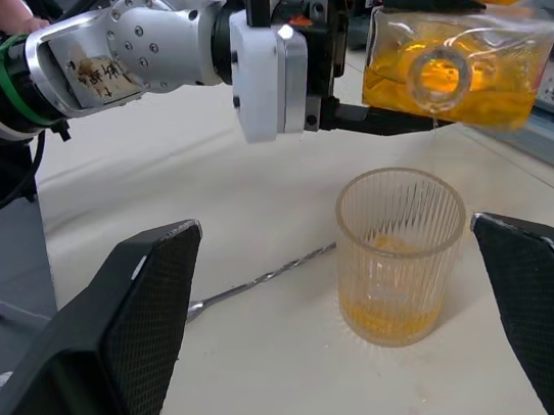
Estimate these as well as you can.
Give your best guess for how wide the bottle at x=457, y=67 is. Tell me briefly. Somewhere near 51 millimeters.
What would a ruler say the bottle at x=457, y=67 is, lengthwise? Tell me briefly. Approximately 85 millimeters.
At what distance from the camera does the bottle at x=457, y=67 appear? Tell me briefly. I'd say 196 millimeters.
